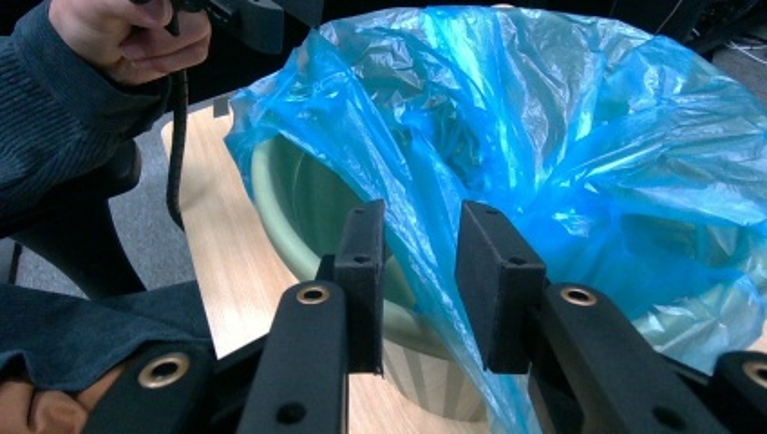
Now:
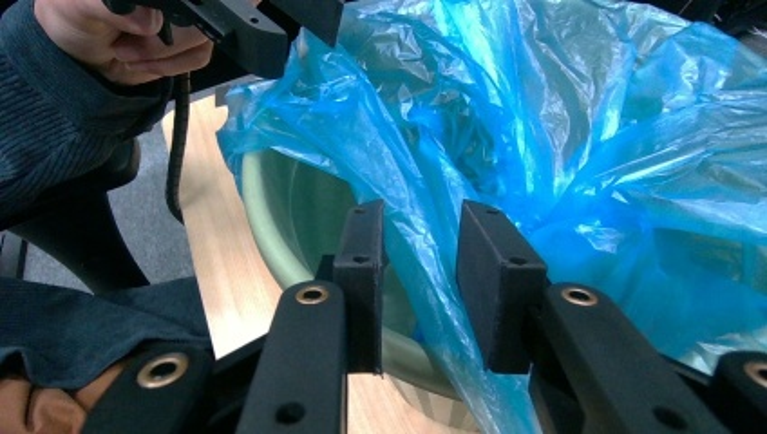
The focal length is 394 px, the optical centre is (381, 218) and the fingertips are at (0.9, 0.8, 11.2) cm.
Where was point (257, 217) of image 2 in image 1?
[267, 209]
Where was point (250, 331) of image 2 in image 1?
[250, 331]
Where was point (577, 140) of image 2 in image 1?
[555, 139]
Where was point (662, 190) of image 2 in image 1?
[627, 181]
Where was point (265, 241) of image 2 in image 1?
[274, 229]
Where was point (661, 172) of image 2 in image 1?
[626, 165]
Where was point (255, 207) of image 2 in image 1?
[265, 200]
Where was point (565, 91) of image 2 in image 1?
[543, 96]
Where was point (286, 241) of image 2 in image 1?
[293, 228]
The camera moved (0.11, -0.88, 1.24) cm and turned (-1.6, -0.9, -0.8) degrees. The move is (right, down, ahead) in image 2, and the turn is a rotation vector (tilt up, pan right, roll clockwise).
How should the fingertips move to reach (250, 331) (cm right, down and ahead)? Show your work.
In image 1: (250, 331)
Lens distortion: small
With the camera's turn undone = (250, 331) rotated by (1.6, 0.9, 0.8) degrees = (256, 317)
Shift in y = 317 − 331 = -14 px
Pixels from centre = 317 − 218 = 99 px
Depth = (focal length × move down − pixels from centre × move ahead) ÷ shift = (394 × (-0.88) − 99 × 1.24) ÷ (-14) = (-346.72 − 122.76) ÷ (-14) = -469.48 ÷ (-14) = 33.5 cm
Right of the camera ≈ -11.3 cm
Down from the camera ≈ 9.8 cm
Offset = (right, down, depth) − fingertips = (-11.3, 9.8, 33.5) − (0.9, 0.8, 11.2) = (-12.2, 9.0, 22.3) cm
Would the fingertips close on that exact spot? no
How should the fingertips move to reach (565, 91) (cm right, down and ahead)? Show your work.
In image 1: (543, 96)
Lens distortion: small, but the parallax is too slight for a reliable depth
Depth ≈ 17.6 cm
Right of the camera = (x − centre x) × depth ÷ focal length = (565 − 381) × 17.6 ÷ 394 = 8.2 cm
Down from the camera = (y − centre y) × depth ÷ focal length = (91 − 218) × 17.6 ÷ 394 = -5.7 cm
Offset = (right, down, depth) − fingertips = (8.2, -5.7, 17.6) − (0.9, 0.8, 11.2) = (7.3, -6.5, 6.4) cm
Would the fingertips close on that exact spot? no
